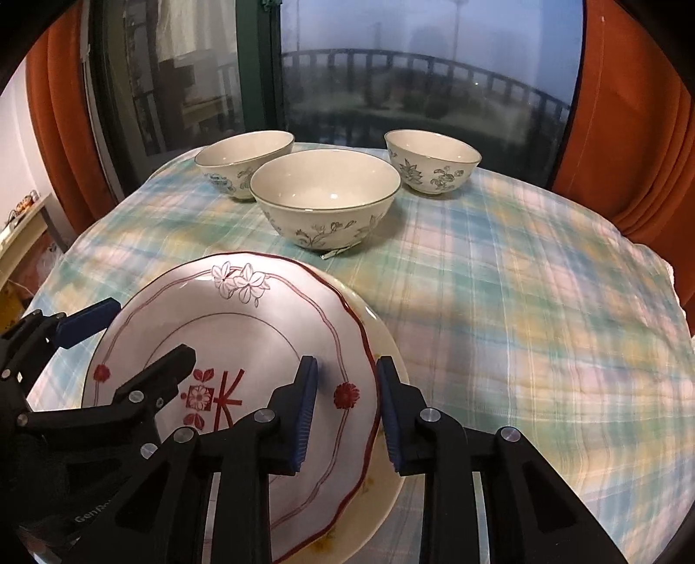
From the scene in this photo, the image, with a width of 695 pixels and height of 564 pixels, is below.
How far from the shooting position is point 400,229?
272 mm

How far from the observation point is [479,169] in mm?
377

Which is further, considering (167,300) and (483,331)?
(483,331)

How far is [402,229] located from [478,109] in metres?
0.453

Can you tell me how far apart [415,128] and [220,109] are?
611mm

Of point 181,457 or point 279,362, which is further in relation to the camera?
point 279,362

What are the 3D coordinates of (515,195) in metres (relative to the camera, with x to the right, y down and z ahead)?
(0.274, -0.165, 0.346)

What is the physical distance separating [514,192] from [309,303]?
40.1 centimetres

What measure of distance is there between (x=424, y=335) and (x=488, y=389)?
0.207 feet

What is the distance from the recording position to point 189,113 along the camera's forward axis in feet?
2.132

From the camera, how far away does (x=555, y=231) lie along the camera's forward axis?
0.298m

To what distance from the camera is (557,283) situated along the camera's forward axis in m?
0.229

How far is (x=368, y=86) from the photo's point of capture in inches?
18.52

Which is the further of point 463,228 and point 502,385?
point 463,228

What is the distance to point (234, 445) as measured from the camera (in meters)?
0.062

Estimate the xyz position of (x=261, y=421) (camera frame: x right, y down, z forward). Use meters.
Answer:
(-0.026, 0.038, 0.073)

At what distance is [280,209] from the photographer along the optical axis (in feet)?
0.551
